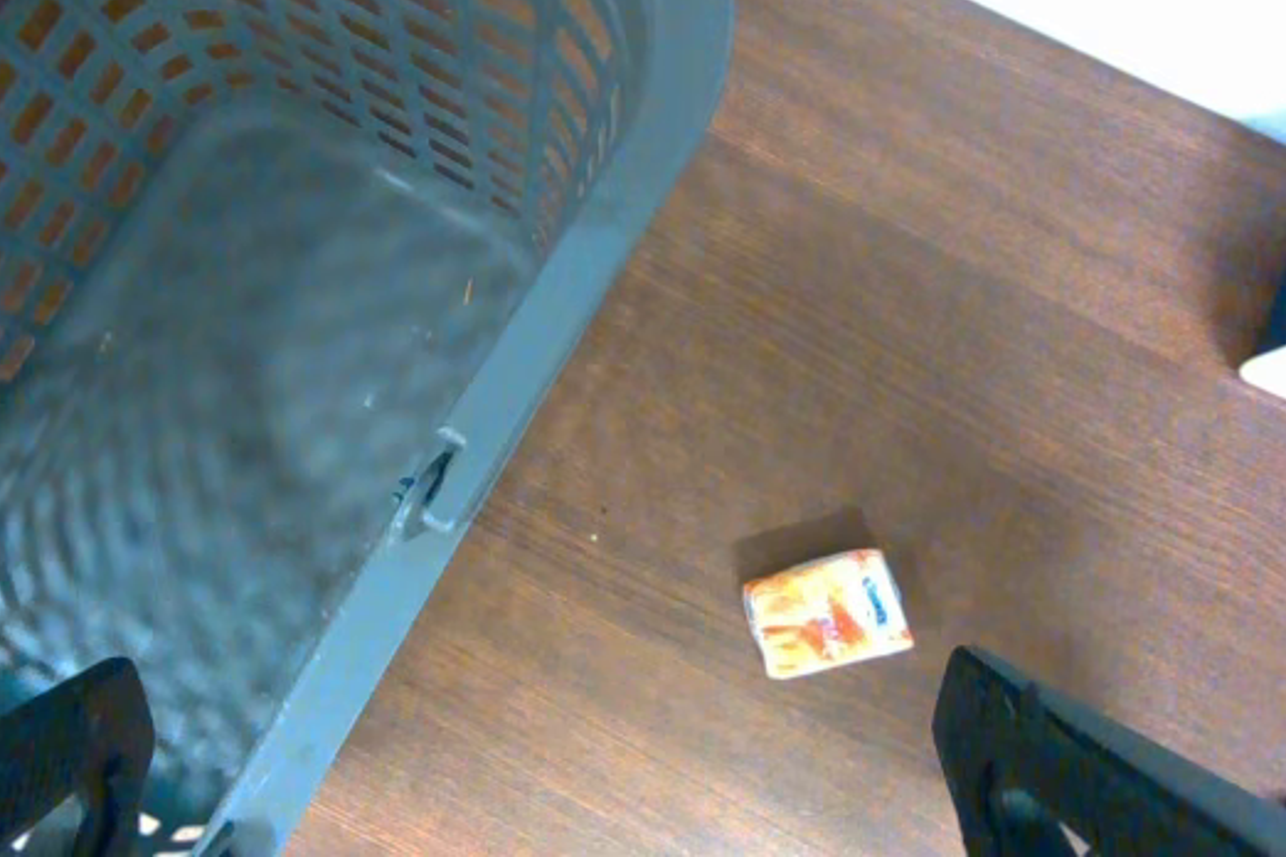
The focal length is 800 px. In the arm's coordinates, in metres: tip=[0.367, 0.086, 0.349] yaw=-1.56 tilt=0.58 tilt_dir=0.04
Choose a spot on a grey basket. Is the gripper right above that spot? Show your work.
Grey basket: pixel (205, 220)
Where the gripper would land: (558, 556)
Error right in the image ≈ -0.201 m
Error up in the image ≈ 0.186 m
Image right, in the arm's axes = (cos(yaw), sin(yaw)) = (cos(-1.56), sin(-1.56)) = (0.011, -1.000)
Image up, in the arm's axes = (-sin(yaw), cos(yaw)) = (1.000, 0.011)
Move = error right × image right + error up × image up = -0.201 × (0.011, -1.000) + 0.186 × (1.000, 0.011) = (0.184, 0.203) m
Target = tip + move = (0.367, 0.086) + (0.184, 0.203) = (0.551, 0.289) m
Distance to move = √(0.184² + 0.203²) = 0.274 m
Lined up (within 0.02 m)? 0.274 ≥ 0.02, so no
